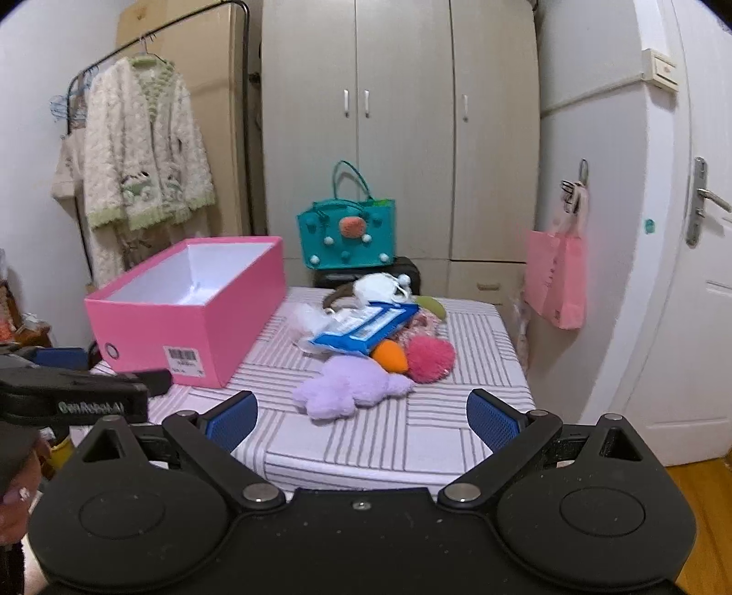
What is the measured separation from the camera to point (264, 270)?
49.2 cm

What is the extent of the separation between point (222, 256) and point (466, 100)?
39.88 inches

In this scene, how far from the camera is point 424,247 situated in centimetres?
126.9

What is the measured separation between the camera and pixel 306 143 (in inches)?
43.50

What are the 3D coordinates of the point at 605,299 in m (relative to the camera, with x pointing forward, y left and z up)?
(0.717, -0.634, 0.050)

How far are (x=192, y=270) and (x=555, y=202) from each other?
1152 millimetres

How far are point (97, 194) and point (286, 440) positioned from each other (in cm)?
99.4

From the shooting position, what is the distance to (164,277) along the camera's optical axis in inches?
20.61

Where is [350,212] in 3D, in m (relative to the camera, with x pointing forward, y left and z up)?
(1.026, 0.032, 0.329)

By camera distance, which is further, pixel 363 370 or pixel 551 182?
pixel 551 182

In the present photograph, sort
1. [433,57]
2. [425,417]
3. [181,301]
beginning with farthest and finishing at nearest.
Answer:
1. [433,57]
2. [181,301]
3. [425,417]

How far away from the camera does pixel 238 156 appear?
1.243 meters

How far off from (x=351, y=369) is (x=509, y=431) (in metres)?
0.262

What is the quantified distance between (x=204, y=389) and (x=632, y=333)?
3.025ft

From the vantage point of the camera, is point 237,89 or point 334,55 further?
point 237,89

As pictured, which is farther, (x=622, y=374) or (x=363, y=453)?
(x=622, y=374)

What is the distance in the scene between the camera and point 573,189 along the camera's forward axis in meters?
0.818

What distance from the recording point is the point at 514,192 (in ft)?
3.769

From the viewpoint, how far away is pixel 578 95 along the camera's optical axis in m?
0.742

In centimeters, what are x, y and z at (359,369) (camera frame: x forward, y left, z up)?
(35.3, 0.1, -5.3)

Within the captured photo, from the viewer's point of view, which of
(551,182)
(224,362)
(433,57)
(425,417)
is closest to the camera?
(425,417)

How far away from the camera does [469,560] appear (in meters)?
0.040

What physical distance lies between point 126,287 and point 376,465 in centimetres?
42.9
